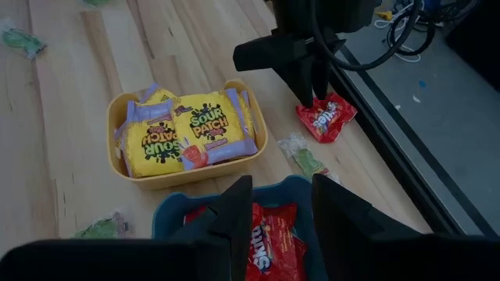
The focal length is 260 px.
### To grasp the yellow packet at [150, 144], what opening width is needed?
I'd say 5.2 cm.

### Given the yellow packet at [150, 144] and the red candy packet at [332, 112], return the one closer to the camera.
I'd say the yellow packet.

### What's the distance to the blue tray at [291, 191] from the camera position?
Approximately 26.3 cm.

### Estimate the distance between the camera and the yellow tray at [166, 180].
Looks like 24.5 cm.

